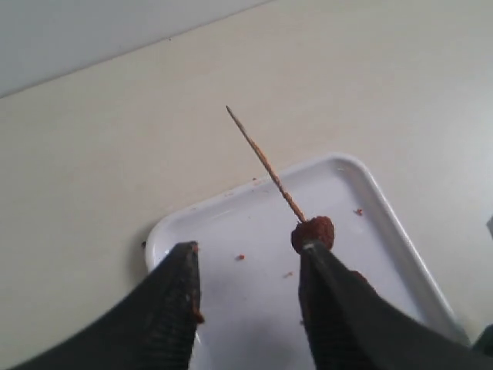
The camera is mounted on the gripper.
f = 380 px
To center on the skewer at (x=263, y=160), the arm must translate right.
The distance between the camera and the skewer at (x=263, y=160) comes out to 33.0 cm.
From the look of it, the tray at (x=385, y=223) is 31.9 cm from the camera.
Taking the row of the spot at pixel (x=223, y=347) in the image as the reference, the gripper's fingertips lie above it.
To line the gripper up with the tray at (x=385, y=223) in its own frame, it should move 11.6 cm to the right and 8.4 cm down.
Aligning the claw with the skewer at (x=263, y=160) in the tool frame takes 1.4 cm to the right and 3.8 cm down.
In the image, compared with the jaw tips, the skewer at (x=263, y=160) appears higher.
